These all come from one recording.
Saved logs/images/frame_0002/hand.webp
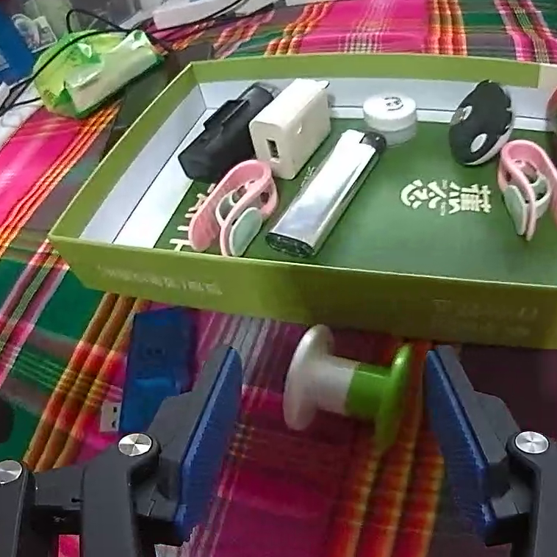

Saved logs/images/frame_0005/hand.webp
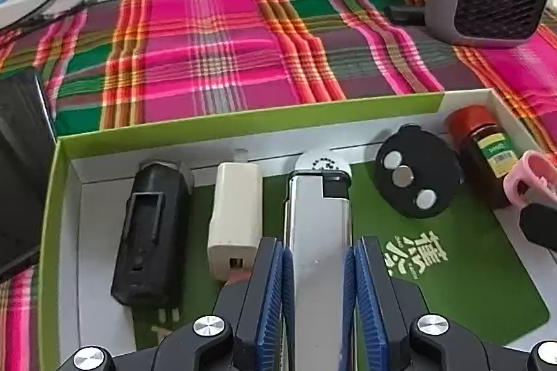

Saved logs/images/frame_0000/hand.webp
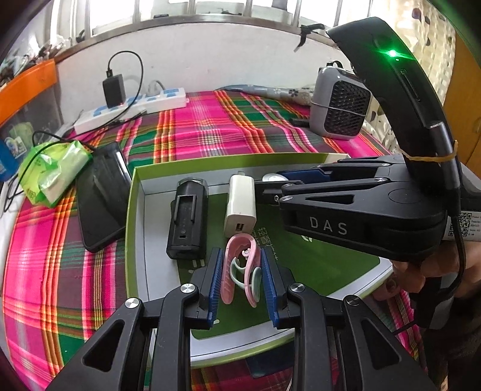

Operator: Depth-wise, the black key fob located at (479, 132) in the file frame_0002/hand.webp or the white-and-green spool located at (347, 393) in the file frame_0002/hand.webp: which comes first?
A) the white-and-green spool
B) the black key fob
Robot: A)
